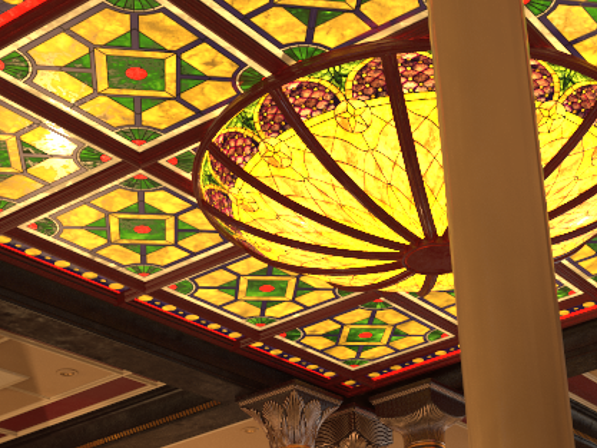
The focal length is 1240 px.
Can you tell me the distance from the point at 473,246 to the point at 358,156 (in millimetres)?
3347

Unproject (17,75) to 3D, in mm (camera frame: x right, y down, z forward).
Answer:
(-1471, -731, 7518)

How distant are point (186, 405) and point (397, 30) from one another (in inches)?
210

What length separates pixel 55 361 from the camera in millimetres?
11077

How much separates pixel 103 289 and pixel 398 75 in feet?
11.5

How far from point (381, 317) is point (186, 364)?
161 cm

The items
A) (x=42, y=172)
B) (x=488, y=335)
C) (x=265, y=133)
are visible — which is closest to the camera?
(x=488, y=335)

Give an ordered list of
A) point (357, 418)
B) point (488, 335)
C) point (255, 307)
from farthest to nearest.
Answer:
point (357, 418) > point (255, 307) > point (488, 335)

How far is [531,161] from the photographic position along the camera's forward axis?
173 inches

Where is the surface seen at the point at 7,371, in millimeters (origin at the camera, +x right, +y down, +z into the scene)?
(-2419, 1268, 11203)

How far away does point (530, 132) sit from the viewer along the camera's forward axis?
445cm

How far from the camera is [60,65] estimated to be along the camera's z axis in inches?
293

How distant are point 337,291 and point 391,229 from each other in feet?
6.99

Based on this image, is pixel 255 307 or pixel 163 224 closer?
pixel 163 224

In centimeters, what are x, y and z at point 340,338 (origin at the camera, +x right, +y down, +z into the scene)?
(32, 94, 1085)

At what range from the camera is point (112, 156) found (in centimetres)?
825

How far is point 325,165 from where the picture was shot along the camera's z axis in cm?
760

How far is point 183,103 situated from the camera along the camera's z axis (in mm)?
7767

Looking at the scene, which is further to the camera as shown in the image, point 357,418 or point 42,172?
point 357,418

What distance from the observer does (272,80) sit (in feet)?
24.4

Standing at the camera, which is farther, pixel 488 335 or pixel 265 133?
pixel 265 133

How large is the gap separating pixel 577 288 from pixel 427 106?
3.29 meters

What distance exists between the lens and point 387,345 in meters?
11.0
